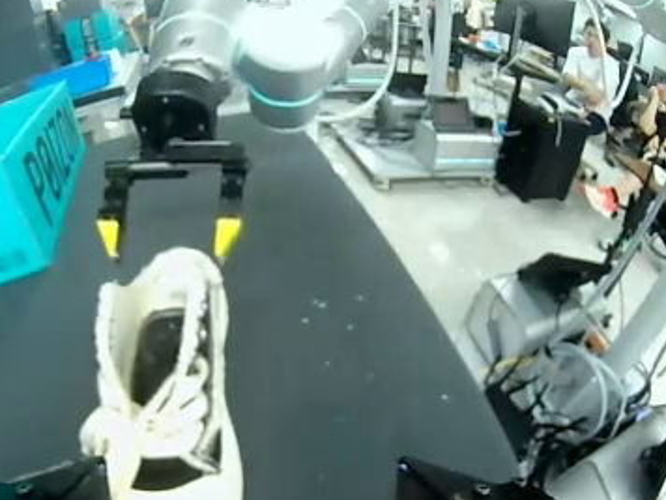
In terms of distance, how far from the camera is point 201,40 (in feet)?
1.188

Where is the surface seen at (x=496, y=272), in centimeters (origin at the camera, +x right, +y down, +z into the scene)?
(68.9, 6.6, 156.5)

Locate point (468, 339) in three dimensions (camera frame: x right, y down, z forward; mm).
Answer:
(424, 255, 1149)

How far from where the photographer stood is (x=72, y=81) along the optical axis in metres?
1.188

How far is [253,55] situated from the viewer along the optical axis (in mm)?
427

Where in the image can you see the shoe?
(165,411)

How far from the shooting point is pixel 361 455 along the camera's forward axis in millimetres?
253

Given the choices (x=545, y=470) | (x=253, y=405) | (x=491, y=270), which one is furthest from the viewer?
(x=491, y=270)

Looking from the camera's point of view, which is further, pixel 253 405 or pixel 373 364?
pixel 373 364

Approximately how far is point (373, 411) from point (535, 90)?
2.333m

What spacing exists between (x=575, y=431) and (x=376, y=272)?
2.757 ft

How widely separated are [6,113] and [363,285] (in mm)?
731

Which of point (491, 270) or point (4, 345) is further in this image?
point (491, 270)

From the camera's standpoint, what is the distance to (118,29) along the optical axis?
1.669m

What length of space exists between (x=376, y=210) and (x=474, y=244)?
46.5cm

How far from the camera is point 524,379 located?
94.9 cm

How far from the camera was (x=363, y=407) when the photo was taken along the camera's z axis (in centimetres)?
28.5

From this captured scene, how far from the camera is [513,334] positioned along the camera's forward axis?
96.7cm
